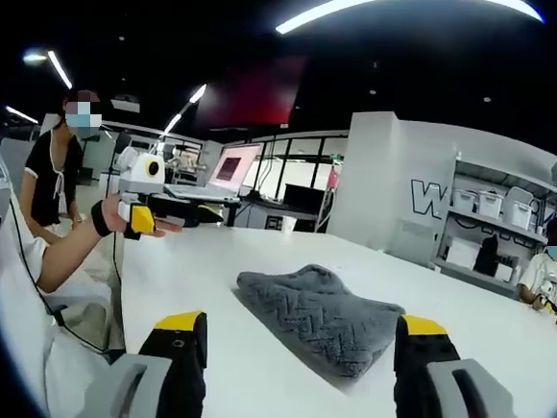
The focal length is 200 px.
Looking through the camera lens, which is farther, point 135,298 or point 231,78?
point 231,78

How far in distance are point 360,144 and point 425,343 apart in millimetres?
3141

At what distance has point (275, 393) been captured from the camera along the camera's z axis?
136 millimetres

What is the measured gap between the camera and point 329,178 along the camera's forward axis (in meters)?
2.891

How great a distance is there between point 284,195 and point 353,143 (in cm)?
192.3

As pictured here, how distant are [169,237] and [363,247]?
102.5 cm

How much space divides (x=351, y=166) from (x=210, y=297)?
293.5 centimetres

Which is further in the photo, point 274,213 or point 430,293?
point 274,213

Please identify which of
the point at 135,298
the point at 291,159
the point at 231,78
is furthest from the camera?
the point at 291,159

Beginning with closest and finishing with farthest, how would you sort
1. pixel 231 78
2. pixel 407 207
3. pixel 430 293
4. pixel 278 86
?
pixel 430 293 < pixel 278 86 < pixel 231 78 < pixel 407 207

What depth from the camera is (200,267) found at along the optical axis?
1.312 feet

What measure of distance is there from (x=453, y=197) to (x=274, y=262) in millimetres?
2233

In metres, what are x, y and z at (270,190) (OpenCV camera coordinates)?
(-0.212, -0.472, 5.240)

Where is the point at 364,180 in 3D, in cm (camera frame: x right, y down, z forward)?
(121.6, -42.8, 269.6)

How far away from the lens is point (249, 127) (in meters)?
0.775

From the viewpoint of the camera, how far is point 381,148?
2539mm

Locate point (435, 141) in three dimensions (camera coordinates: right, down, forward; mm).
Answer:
(2198, -1028, 2141)

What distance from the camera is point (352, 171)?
2.838 meters

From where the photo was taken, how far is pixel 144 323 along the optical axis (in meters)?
0.184

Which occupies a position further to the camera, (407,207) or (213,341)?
(407,207)

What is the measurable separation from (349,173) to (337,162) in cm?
97.4

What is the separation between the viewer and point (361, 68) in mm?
1998

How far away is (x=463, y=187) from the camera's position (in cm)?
178.5
